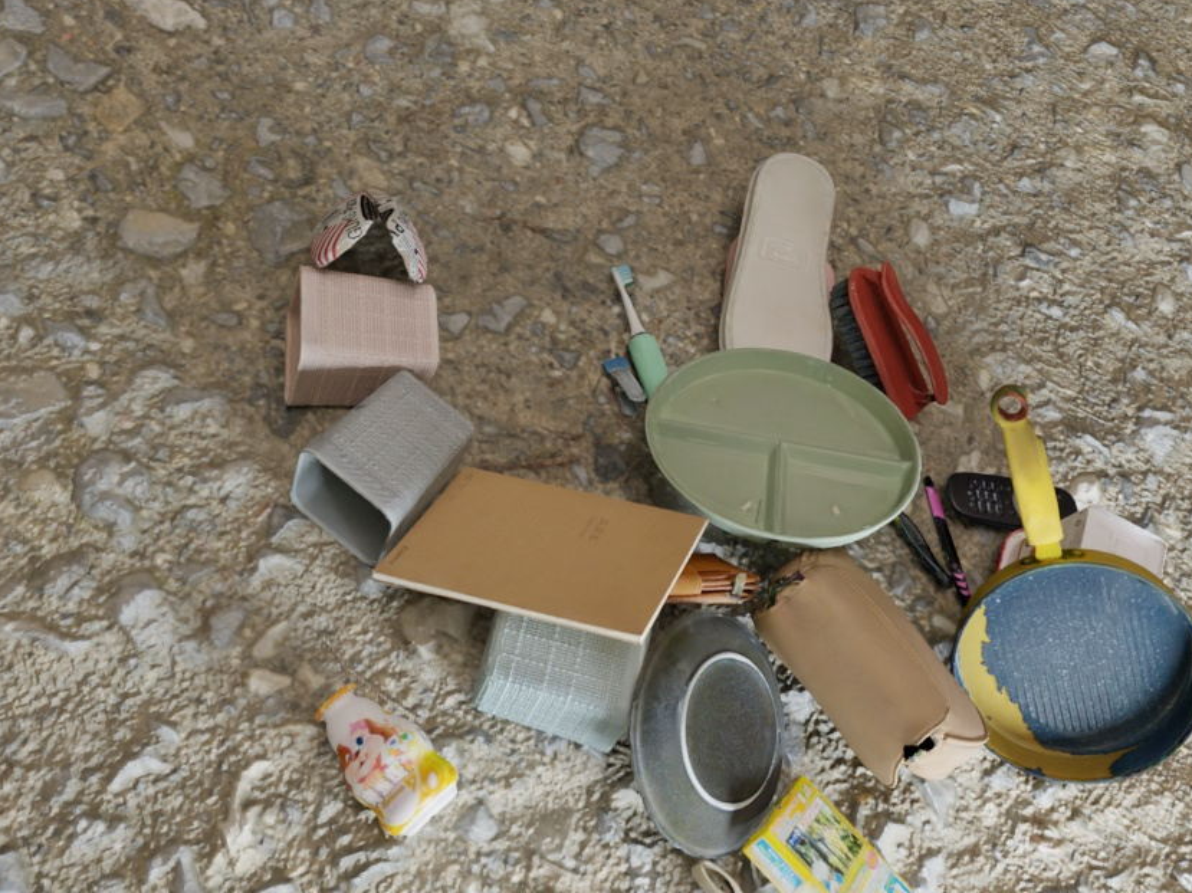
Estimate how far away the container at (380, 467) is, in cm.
102.0
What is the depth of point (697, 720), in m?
0.964
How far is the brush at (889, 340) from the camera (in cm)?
120.5
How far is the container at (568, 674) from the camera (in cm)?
98.1
